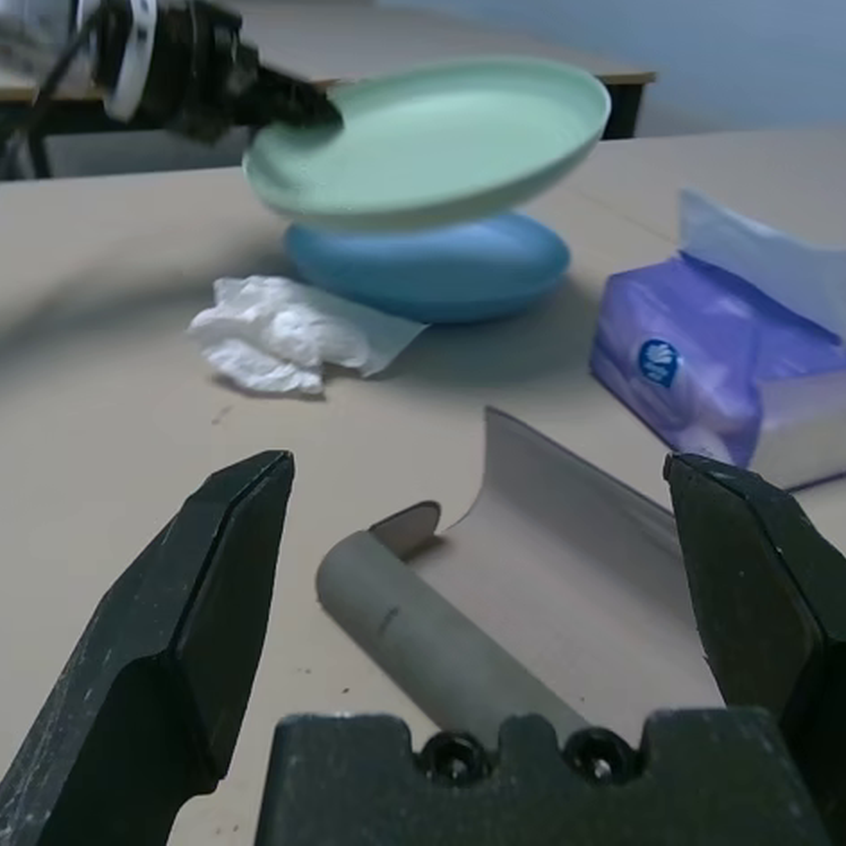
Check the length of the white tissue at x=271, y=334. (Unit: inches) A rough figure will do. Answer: It's 4 in long.
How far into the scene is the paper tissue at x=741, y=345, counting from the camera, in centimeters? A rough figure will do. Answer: The paper tissue at x=741, y=345 sits about 31 cm away.
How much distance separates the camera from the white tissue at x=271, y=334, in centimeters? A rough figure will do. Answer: 35 cm from the camera.
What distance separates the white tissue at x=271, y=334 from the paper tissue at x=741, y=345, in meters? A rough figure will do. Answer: About 0.22 m.
